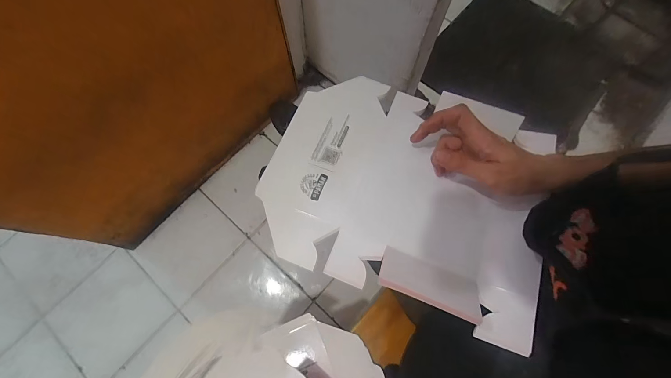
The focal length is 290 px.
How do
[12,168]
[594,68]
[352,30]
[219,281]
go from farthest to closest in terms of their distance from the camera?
[594,68] > [219,281] > [352,30] > [12,168]

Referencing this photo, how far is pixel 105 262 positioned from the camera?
0.946 meters

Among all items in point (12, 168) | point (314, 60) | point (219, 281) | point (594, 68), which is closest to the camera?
point (12, 168)

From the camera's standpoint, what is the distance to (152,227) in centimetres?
92.2

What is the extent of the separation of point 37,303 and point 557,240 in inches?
53.64

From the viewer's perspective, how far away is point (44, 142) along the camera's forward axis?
57.7 cm

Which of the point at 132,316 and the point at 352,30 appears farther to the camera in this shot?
the point at 132,316

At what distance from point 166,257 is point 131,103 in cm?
50.7

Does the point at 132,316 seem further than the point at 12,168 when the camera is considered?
Yes

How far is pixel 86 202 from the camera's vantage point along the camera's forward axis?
705 millimetres

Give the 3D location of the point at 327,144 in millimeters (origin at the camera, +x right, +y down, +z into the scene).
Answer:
(-11, -61, 395)

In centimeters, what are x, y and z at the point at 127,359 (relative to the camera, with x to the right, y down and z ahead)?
(-63.0, 51.6, 87.7)

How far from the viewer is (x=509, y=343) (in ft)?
0.972

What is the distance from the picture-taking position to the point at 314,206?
368 millimetres

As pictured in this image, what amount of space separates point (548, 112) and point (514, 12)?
0.444m

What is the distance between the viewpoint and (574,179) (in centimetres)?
31.8

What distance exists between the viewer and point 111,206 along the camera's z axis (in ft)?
2.505

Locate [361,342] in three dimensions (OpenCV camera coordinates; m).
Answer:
(0.041, 0.245, 0.463)

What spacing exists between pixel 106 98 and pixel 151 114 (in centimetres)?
10.6

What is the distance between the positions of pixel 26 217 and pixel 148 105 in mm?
338

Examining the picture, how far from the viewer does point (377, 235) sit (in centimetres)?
35.2

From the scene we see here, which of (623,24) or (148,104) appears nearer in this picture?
(148,104)

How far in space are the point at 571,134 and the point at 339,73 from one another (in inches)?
35.49
